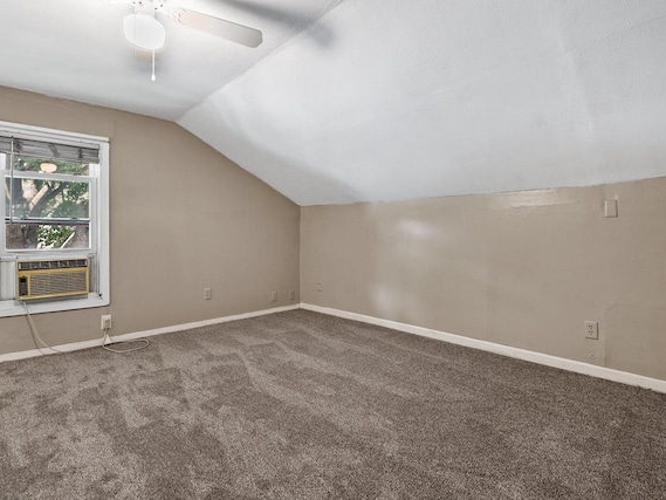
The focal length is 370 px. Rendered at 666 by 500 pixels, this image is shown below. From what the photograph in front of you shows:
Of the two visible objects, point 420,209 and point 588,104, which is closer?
point 588,104

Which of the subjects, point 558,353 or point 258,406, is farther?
point 558,353

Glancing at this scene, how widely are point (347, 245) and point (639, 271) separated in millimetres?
2803

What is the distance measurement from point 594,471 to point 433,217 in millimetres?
2457

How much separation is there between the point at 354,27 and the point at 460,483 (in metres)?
2.33

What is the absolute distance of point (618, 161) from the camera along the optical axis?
2451 mm

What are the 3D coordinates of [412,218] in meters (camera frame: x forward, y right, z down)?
(3.91, 0.83, -0.33)

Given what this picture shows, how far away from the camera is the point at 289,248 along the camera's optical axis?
5.05 meters

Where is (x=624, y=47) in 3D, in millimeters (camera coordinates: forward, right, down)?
(1740, 1355, -942)

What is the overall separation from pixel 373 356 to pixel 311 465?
155 cm

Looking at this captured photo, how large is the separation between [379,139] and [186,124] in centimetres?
212

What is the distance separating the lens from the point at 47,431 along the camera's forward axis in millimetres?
1990

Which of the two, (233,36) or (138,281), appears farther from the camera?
(138,281)

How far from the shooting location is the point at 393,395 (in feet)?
8.00

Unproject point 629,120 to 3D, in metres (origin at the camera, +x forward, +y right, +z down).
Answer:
(2.13, 1.68, -0.74)

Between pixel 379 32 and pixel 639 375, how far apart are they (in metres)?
2.80

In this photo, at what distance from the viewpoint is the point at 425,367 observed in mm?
2935

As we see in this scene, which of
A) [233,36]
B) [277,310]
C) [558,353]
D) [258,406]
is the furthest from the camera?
[277,310]

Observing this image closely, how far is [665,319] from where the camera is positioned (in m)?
2.46

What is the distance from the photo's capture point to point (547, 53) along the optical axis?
6.20 ft

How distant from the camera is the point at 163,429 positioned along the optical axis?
79.4 inches

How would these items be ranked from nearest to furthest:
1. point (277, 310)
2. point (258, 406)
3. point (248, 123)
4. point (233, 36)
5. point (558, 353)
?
point (233, 36), point (258, 406), point (558, 353), point (248, 123), point (277, 310)

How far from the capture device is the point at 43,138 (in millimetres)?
3167
